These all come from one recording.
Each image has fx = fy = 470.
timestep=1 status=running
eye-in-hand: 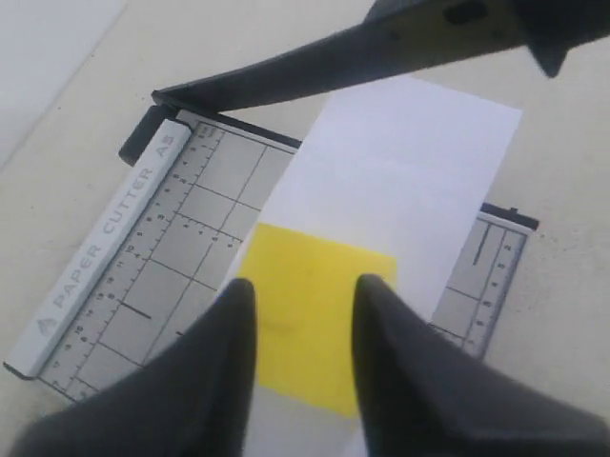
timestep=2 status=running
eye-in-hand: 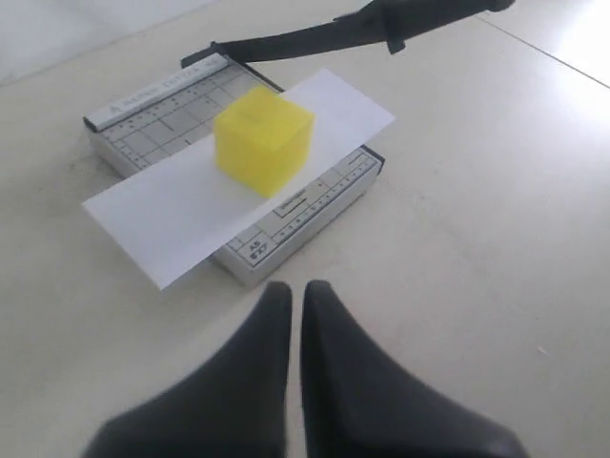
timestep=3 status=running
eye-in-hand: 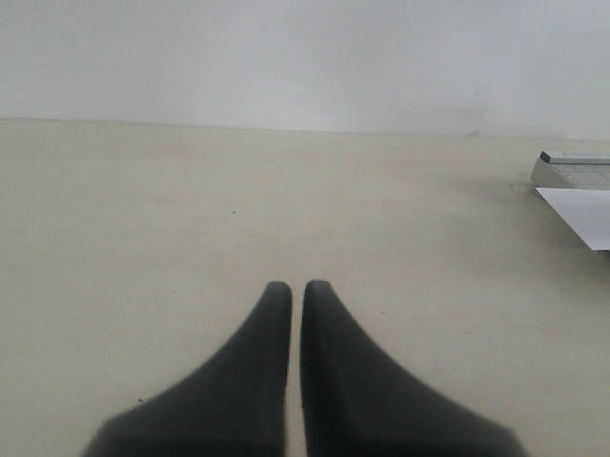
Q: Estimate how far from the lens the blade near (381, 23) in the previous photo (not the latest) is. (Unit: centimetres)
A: 38.7cm
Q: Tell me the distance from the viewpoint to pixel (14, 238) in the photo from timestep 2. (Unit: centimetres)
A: 40.4cm
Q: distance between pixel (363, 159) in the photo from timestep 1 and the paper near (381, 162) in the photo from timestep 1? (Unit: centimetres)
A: 1.1cm
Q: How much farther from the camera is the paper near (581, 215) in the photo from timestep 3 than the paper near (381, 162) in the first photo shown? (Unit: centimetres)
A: 21.5cm
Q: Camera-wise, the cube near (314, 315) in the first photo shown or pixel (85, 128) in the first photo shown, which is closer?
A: The cube near (314, 315) in the first photo shown
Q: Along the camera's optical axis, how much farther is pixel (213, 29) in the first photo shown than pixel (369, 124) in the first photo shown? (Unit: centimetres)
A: 10.4cm
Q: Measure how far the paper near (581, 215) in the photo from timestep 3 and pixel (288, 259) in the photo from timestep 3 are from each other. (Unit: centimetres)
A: 30.4cm
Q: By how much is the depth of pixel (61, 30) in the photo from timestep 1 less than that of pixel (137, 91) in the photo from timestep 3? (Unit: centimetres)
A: 27.7cm
